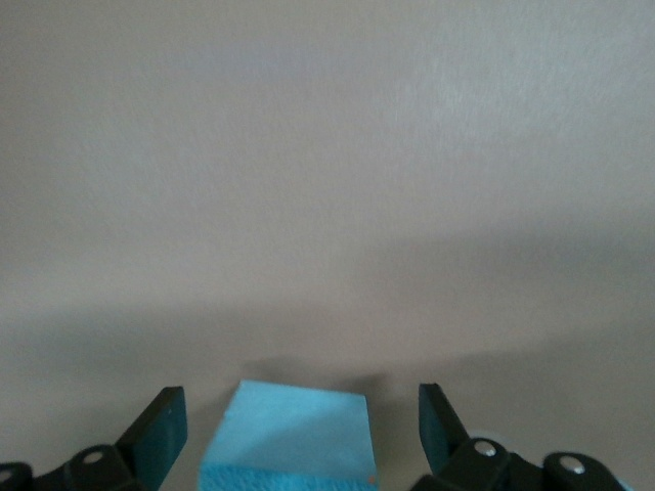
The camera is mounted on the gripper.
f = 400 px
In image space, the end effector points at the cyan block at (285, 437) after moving down.
